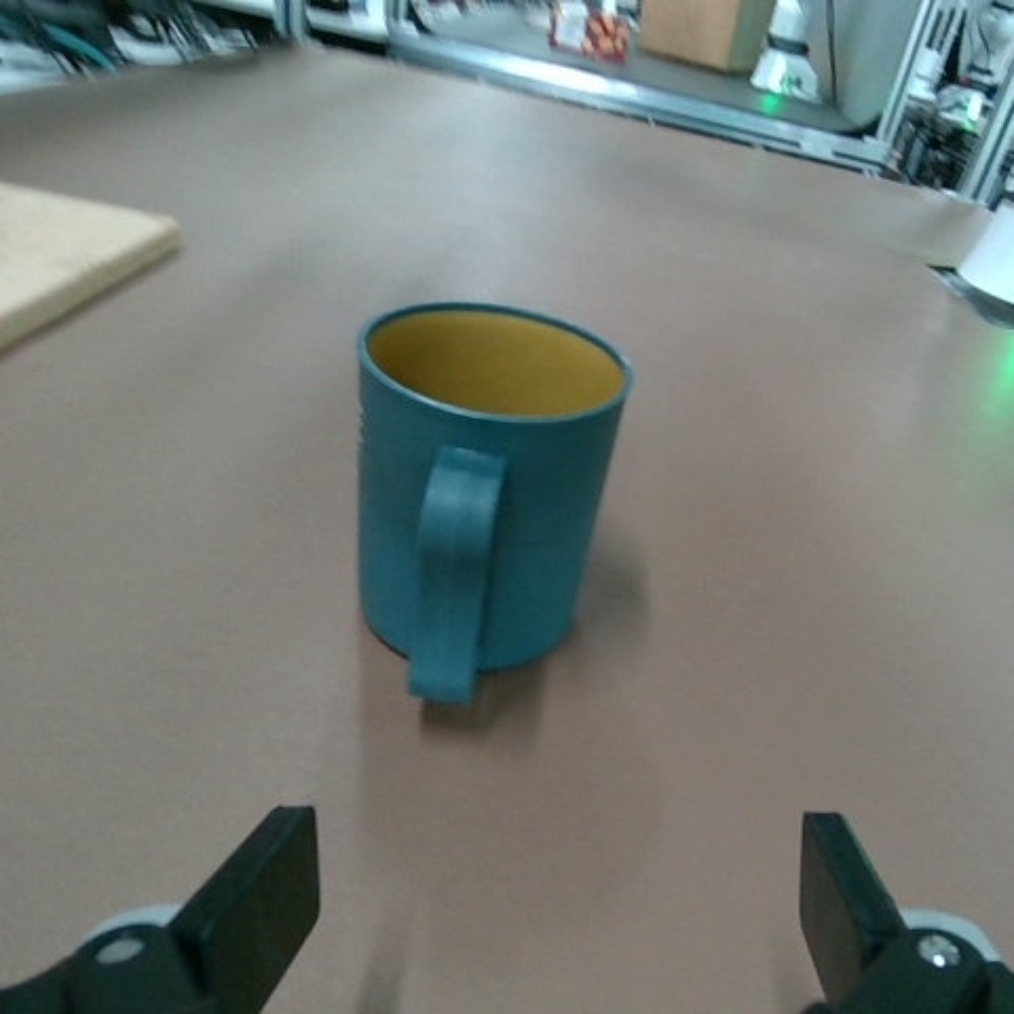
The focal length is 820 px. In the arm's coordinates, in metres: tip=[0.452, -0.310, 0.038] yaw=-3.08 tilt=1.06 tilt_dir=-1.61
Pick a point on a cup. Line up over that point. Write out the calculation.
Cup: at (446, 592)
Spot straight below the gripper: (534, 954)
Gap right in the image ≈ -0.033 m
Gap up in the image ≈ 0.065 m
Image right, in the arm's axes = (cos(yaw), sin(yaw)) = (cos(-3.08), sin(-3.08)) = (-0.998, -0.062)
Image up, in the arm's axes = (-sin(yaw), cos(yaw)) = (0.062, -0.998)
Move = gap right · image right + gap up · image up = -0.033 · (-0.998, -0.062) + 0.065 · (0.062, -0.998) = (0.037, -0.063) m
Goal = tip + move = (0.452, -0.310) + (0.037, -0.063) = (0.489, -0.373) m
Length of the move = √(0.037² + (-0.063)²) = 0.073 m
Lined up to begin with (within 0.02 m)? 0.073 ≥ 0.02, so no
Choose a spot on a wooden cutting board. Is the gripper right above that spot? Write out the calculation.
Wooden cutting board: at (28, 254)
Spot straight below the gripper: (534, 954)
Gap right in the image ≈ -0.288 m
Gap up in the image ≈ 0.320 m
Image right, in the arm's axes = (cos(yaw), sin(yaw)) = (cos(-3.08), sin(-3.08)) = (-0.998, -0.062)
Image up, in the arm's axes = (-sin(yaw), cos(yaw)) = (0.062, -0.998)
Move = gap right · image right + gap up · image up = -0.288 · (-0.998, -0.062) + 0.320 · (0.062, -0.998) = (0.307, -0.302) m
Goal = tip + move = (0.452, -0.310) + (0.307, -0.302) = (0.759, -0.612) m
Length of the move = √(0.307² + (-0.302)²) = 0.431 m
Lined up (within 0.02 m)? 0.431 ≥ 0.02, so no
